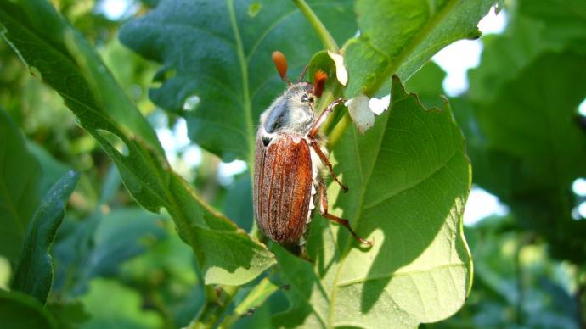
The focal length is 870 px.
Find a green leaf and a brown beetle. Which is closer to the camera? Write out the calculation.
Green leaf: at (397, 224), depth ≈ 11.5 cm
Brown beetle: at (292, 162), depth ≈ 14.9 cm
Compare the depths: 11.5 < 14.9
Answer: green leaf
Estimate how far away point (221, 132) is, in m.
0.136
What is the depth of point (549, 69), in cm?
16.1
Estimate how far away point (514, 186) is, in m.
0.176
